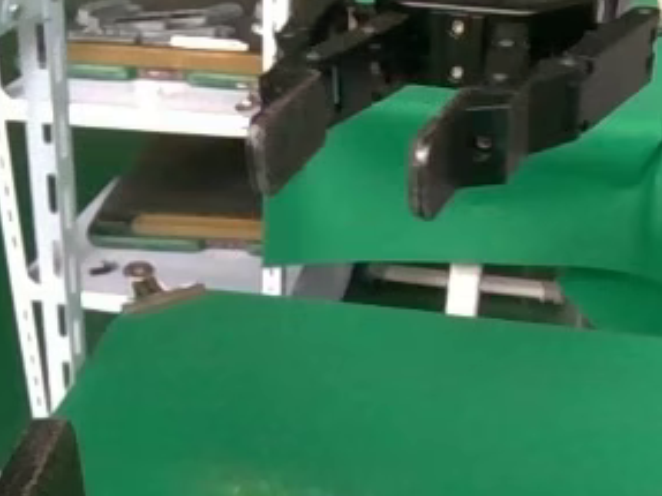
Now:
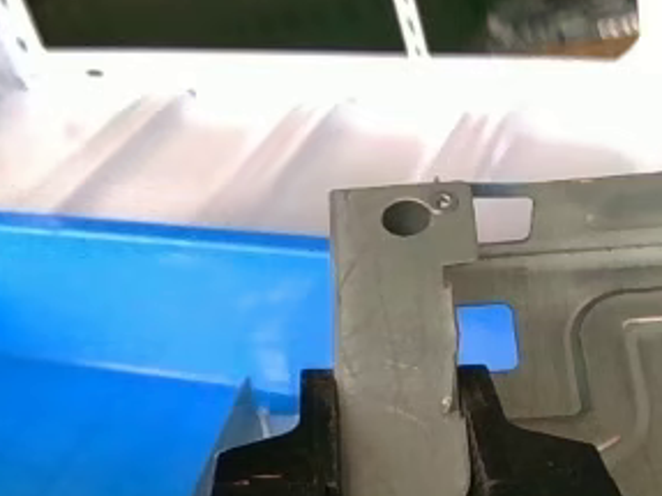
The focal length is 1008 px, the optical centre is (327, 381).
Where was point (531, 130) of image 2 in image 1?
out of view
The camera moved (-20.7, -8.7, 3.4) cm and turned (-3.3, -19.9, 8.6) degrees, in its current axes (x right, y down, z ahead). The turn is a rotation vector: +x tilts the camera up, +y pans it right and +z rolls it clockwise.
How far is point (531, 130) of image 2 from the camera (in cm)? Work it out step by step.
Same point in image 1: out of view, so can't triangulate
Depth by eye ≈ 56.1 cm
